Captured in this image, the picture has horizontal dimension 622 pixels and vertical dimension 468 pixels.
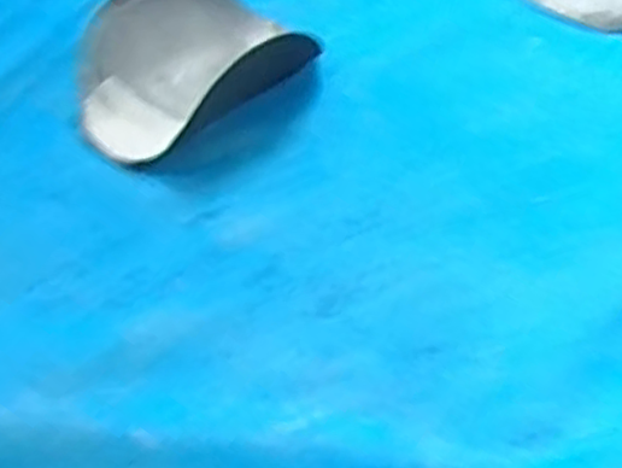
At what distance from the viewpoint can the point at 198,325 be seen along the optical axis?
14.47 inches

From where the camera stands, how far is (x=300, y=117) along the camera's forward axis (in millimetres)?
454

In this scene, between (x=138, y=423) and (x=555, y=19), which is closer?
(x=138, y=423)

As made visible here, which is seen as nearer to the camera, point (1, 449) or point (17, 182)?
point (1, 449)

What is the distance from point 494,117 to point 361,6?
0.437ft

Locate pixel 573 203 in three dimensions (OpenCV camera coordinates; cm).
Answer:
(12.8, -1.5, 40.1)

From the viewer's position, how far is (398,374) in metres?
0.345

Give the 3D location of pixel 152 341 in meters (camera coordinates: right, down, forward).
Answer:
(-0.069, 0.047, 0.362)

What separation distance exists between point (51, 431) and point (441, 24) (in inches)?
13.01

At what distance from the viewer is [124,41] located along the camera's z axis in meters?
0.461

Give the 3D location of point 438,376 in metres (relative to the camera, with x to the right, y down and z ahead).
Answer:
(0.053, 0.060, 0.343)

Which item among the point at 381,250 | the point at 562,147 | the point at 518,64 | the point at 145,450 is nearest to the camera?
the point at 145,450

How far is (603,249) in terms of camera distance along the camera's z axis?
37.9cm

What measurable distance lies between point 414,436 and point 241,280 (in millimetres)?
110

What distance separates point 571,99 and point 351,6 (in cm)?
15.5

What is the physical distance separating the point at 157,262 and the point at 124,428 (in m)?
0.093

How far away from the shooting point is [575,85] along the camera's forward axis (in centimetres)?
46.3

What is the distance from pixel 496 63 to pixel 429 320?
0.187 m

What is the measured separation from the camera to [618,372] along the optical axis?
13.25 inches

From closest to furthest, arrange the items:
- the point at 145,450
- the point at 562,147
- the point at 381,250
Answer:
the point at 145,450
the point at 381,250
the point at 562,147

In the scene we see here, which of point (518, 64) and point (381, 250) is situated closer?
point (381, 250)

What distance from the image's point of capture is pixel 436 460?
316mm

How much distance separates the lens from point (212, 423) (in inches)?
12.96
